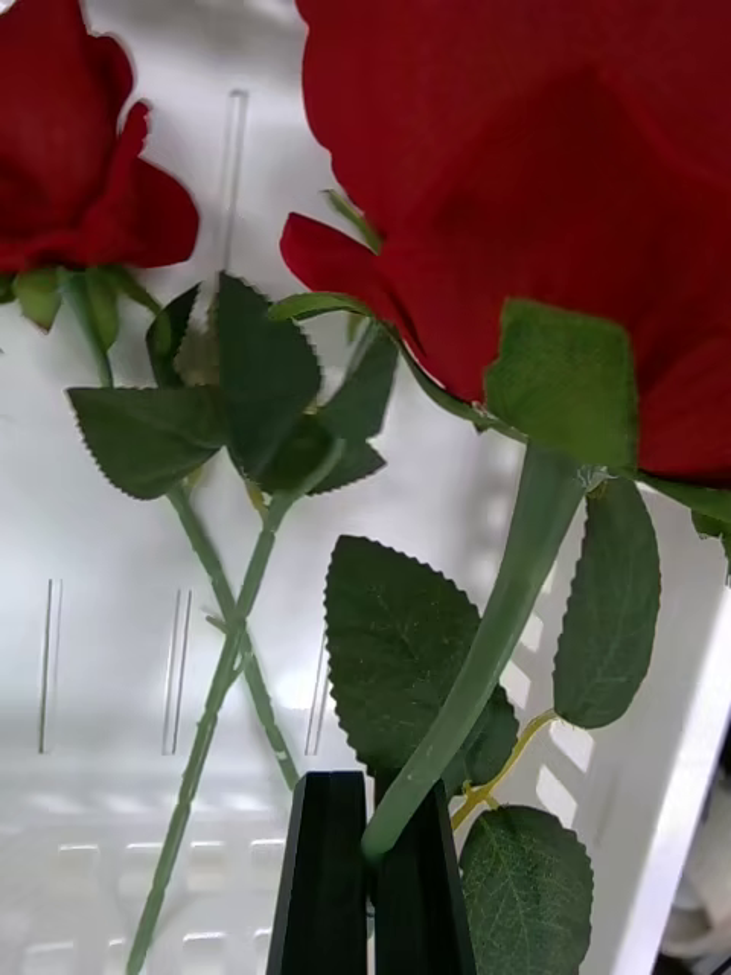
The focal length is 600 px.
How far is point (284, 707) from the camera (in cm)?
25.1
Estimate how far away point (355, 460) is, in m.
0.20
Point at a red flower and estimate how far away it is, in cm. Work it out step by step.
Pixel: (64, 171)
Edge pixels: (98, 37), (98, 264)
Apparent size = 264 - 37 = 227 px
True size ≈ 5.7 cm
Distance from the camera = focal length * true size / apparent size = 600 * 5.7 / 227 = 15.1 cm
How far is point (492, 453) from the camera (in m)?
0.25
